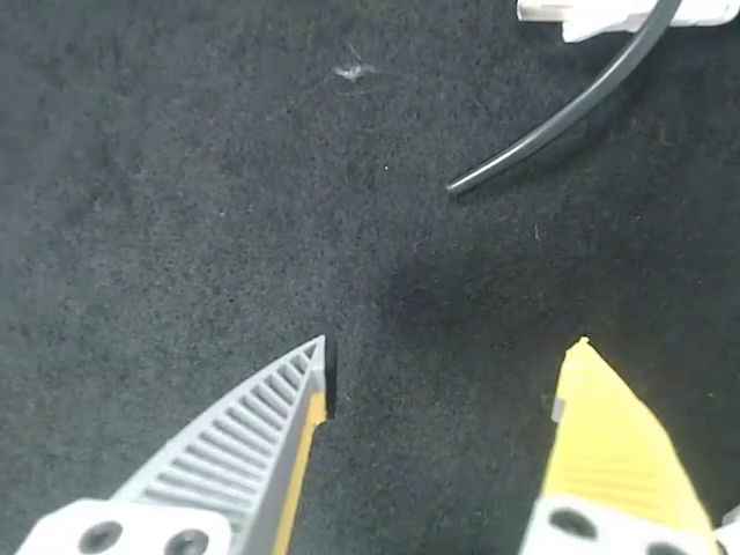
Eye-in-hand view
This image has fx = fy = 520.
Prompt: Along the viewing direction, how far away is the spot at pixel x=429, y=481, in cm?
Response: 16 cm

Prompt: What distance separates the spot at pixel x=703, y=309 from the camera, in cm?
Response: 15 cm

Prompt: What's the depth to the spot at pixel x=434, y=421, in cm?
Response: 16 cm

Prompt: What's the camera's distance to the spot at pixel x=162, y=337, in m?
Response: 0.16 m

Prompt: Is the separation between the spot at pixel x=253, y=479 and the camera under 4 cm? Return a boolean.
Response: False

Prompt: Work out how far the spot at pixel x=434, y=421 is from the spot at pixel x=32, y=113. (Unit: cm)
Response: 14 cm

